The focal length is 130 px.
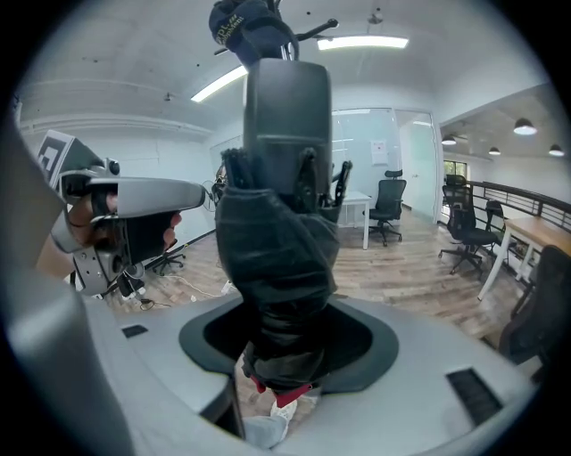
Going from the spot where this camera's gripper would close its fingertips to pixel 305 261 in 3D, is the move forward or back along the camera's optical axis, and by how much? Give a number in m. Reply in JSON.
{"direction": "back", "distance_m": 0.041}

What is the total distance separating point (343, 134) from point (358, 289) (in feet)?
8.731

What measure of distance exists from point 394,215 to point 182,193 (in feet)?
8.257

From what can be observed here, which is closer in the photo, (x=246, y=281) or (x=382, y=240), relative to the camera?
(x=246, y=281)

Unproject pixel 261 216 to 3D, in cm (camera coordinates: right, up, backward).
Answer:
(-1.1, 0.4, -6.1)

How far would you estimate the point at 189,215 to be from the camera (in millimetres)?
2926

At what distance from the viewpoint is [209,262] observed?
6.918ft

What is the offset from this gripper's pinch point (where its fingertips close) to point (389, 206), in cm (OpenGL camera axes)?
(178.5, 38.7, -186.2)

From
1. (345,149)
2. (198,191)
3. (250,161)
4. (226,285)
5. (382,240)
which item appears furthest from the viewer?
(345,149)

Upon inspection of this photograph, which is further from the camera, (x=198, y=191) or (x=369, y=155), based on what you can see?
(x=369, y=155)

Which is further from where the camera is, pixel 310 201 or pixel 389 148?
pixel 389 148

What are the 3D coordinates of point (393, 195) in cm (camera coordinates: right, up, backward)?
(187.1, 52.3, -193.9)

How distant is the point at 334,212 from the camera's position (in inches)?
2.78

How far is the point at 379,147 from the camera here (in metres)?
2.054

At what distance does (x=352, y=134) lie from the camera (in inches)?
84.84

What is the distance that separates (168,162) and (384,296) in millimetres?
4434

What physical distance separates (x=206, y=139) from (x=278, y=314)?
178.44 inches

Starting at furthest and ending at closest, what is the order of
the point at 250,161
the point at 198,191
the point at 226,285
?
the point at 226,285, the point at 198,191, the point at 250,161

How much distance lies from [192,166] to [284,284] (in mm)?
4003

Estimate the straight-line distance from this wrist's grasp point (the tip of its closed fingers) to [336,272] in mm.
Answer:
1627

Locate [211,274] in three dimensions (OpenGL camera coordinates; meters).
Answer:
(-1.095, -0.730, -1.775)

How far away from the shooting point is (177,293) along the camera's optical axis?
1.387 metres

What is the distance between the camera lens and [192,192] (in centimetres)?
10.6

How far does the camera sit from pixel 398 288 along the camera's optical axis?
3.561 ft

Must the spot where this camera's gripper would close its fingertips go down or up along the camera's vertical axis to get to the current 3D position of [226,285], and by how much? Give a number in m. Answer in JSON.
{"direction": "down", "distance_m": 0.706}

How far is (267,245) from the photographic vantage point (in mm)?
63

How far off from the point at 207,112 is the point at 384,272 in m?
4.829
